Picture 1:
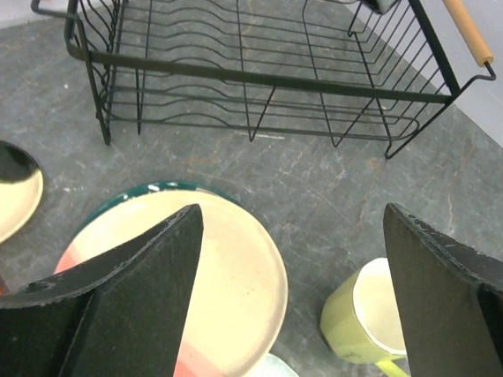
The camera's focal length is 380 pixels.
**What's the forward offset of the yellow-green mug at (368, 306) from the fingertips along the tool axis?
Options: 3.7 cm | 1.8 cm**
3.7 cm

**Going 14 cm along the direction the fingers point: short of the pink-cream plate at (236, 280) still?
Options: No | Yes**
No

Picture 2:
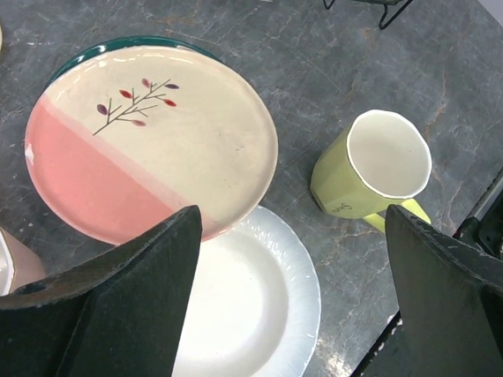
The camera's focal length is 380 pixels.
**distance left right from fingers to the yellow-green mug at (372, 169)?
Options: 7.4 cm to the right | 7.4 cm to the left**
7.4 cm to the right

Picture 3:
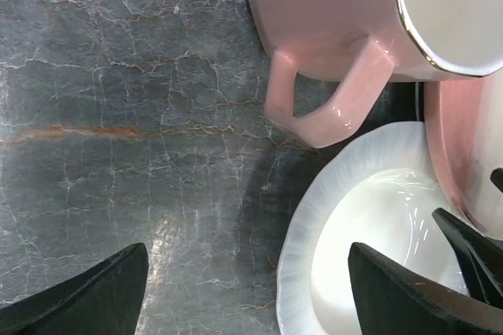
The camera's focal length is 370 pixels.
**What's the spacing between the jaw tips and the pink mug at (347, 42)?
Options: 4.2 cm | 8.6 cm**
8.6 cm

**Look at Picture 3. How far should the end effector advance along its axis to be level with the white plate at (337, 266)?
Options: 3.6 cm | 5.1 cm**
5.1 cm

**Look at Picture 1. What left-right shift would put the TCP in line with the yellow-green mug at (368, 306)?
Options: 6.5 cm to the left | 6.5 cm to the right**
6.5 cm to the right

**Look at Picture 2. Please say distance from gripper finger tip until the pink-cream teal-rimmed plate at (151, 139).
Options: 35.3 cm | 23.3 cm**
23.3 cm

